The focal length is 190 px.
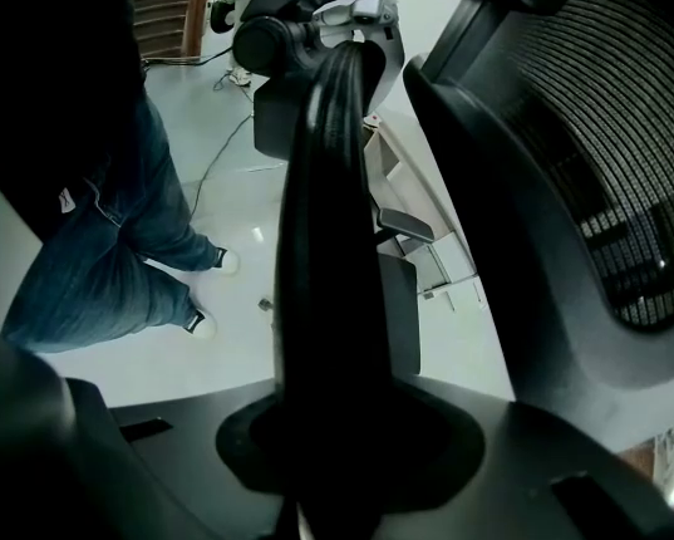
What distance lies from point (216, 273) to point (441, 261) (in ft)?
3.720

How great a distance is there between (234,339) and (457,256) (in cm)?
111.9

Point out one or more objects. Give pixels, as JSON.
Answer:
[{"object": "mesh backrest", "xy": [648, 151]}, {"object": "legs", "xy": [108, 251]}]

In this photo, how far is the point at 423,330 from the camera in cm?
126.5

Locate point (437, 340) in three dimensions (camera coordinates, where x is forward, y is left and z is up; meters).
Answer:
(1.286, -0.765, -0.541)

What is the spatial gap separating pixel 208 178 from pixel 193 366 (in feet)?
3.061

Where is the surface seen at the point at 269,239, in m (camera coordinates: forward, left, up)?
(1.124, 0.412, 0.188)

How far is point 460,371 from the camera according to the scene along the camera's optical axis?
4.328ft

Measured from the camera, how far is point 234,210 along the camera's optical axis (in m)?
1.092

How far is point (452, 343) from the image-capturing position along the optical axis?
4.354 feet

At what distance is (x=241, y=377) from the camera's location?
826mm

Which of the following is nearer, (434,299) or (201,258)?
(201,258)

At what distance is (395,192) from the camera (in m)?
1.232

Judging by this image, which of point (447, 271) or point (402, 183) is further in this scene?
point (402, 183)

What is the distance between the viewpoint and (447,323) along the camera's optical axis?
1340 mm

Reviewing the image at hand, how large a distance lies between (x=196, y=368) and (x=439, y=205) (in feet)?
4.415

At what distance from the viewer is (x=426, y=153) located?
0.680m

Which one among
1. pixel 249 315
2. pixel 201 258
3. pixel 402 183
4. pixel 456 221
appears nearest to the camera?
pixel 456 221
